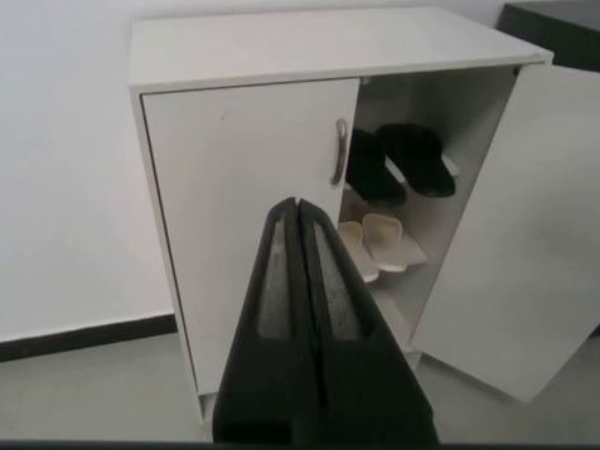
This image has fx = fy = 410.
From this vantage point, how far off is the spot at pixel [479, 139]?
=> roughly 755mm
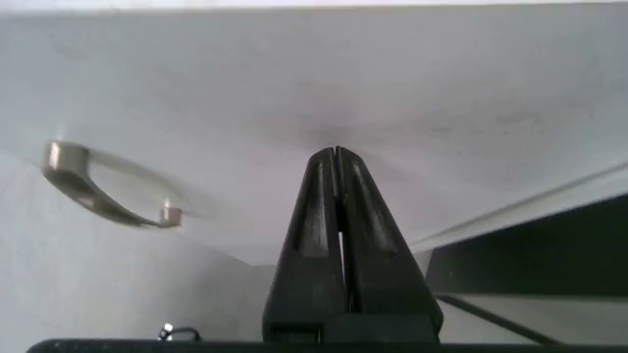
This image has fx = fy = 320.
From this vantage point, how far off is the spot at pixel [20, 246]?
=> roughly 941mm
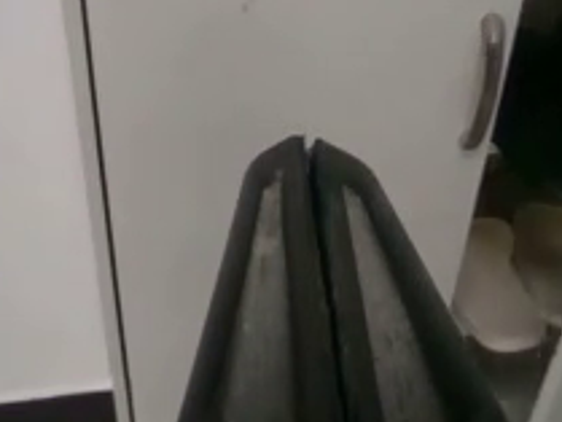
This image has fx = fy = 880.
From this vantage point, how far off is the spot at pixel [315, 116]?
=> roughly 634mm
